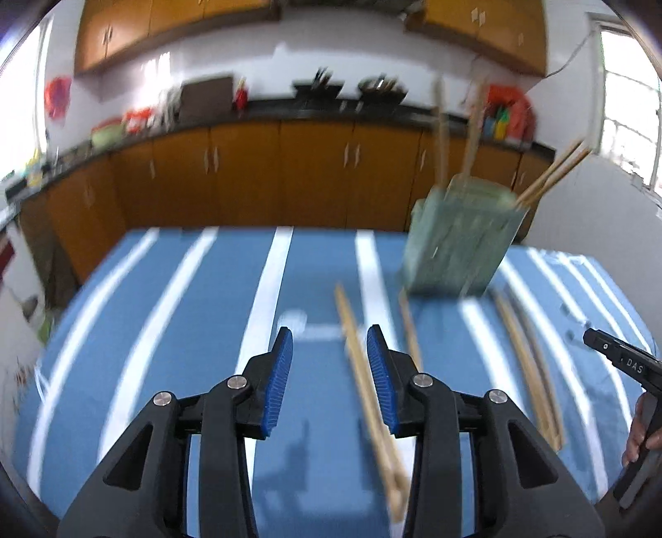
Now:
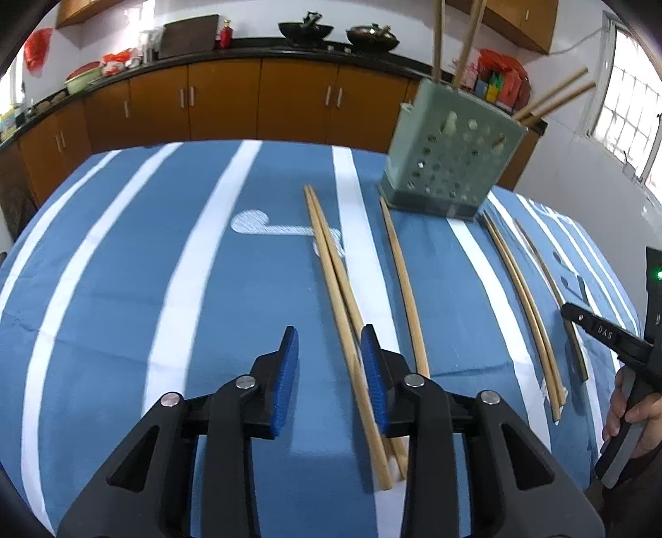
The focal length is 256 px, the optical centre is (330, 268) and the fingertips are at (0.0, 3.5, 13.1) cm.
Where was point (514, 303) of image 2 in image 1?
[515, 371]
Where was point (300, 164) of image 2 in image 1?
[329, 258]
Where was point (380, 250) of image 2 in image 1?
[400, 344]
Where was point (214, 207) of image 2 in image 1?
[259, 307]
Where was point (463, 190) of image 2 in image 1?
[473, 273]
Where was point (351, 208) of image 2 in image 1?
[376, 303]
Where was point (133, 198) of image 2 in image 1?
[183, 292]
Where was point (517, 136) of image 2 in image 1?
[519, 219]
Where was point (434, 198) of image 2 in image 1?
[447, 283]
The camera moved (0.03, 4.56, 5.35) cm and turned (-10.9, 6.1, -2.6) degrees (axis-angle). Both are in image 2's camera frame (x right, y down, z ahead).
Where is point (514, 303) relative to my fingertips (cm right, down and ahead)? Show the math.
In image 1: (515, 371)
Lens distortion: too large to triangulate
Depth: about 20.2 cm
Right of the camera: about 18.2 cm
Down from the camera: about 3.4 cm
Offset = (right, down, depth) - fingertips = (18.2, 3.4, 20.2) - (0.0, 3.5, 13.1) = (18.2, -0.1, 7.1) cm
Would closing now pinch that exact spot? no
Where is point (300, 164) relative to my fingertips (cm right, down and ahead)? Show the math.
In image 1: (329, 258)
Lens distortion: too large to triangulate
Depth: about 29.6 cm
Right of the camera: about -3.7 cm
Down from the camera: about -12.9 cm
Offset = (right, down, depth) - fingertips = (-3.7, -12.9, 29.6) - (0.0, 3.5, 13.1) = (-3.7, -16.4, 16.5) cm
Would closing now pinch that exact spot? no
